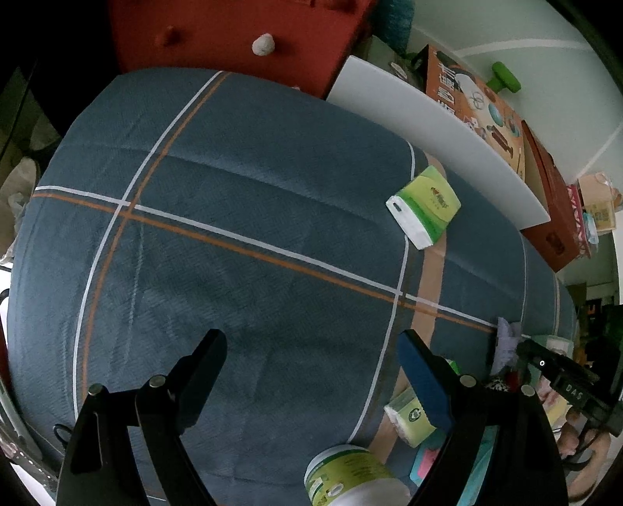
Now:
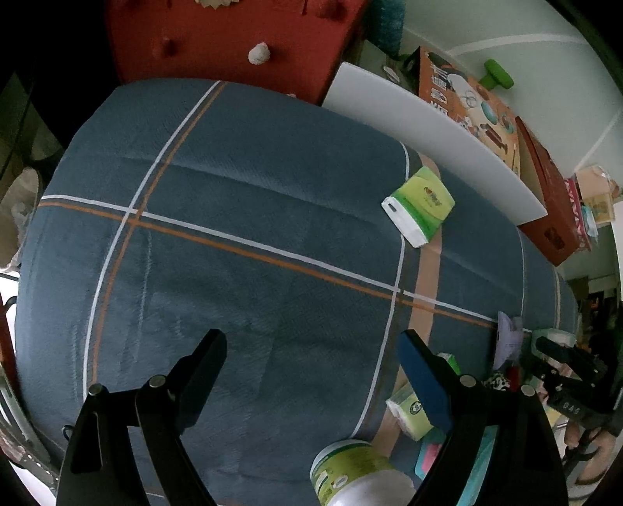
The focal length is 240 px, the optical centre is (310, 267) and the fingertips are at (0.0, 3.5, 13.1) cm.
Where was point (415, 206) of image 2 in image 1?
[421, 207]
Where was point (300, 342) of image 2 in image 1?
[300, 343]
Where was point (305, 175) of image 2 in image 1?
[309, 171]
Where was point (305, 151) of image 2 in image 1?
[310, 146]
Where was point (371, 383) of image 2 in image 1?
[370, 388]
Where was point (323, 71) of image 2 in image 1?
[330, 64]
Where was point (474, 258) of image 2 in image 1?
[476, 262]
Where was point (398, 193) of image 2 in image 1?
[404, 192]
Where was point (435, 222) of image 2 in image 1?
[440, 224]
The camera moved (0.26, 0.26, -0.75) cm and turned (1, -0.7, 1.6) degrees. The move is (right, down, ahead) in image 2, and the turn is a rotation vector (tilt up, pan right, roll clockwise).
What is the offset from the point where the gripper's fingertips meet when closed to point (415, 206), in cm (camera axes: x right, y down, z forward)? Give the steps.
In image 1: (421, 207)
Lens distortion: too large to triangulate
Estimated depth ≈ 17.0 cm
Right of the camera ≈ 8.2 cm
Down from the camera ≈ -4.8 cm
Offset = (right, down, depth) - fingertips = (8.2, -4.8, 17.0) - (0.0, 3.5, 13.1) = (8.2, -8.3, 3.9) cm
Between the fingers? no
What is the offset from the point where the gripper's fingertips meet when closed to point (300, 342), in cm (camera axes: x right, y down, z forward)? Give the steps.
In image 1: (300, 343)
Lens distortion: small
Corrected for the turn = (300, 343) rotated by (-1, 0.7, -1.6) degrees = (305, 348)
Parallax in y = 348 - 342 = 6 px, too small to triangulate
Estimated depth ≈ 14.9 cm
Right of the camera ≈ -0.7 cm
Down from the camera ≈ 4.8 cm
Offset = (right, down, depth) - fingertips = (-0.7, 4.8, 14.9) - (0.0, 3.5, 13.1) = (-0.7, 1.3, 1.8) cm
Between the fingers? maybe
